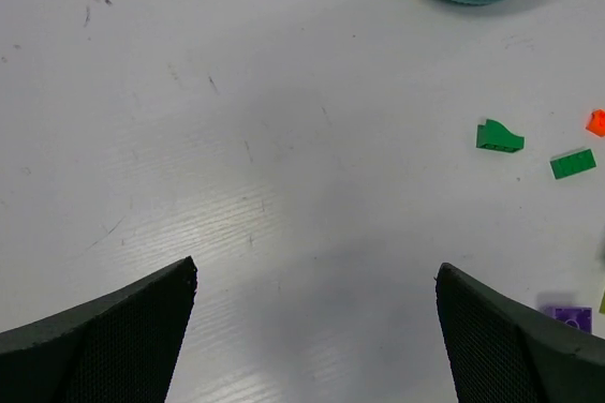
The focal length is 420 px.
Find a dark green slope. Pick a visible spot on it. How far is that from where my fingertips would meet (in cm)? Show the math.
Where the fingertips would meet: at (313, 269), depth ≈ 14.9 cm
Dark green slope: at (499, 137), depth ≈ 32.0 cm
Forward = object depth − fingertip depth = 32.0 − 14.9 = 17.1 cm
Right of the fingertips ≈ 13.5 cm
Down from the fingertips ≈ -8.0 cm
Total distance = √(forward² + right² + down²) = √(17.1² + 13.5² + (-8.0)²) = 23.2 cm
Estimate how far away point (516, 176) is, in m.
0.333
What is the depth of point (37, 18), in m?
0.298
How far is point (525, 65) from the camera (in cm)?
34.1
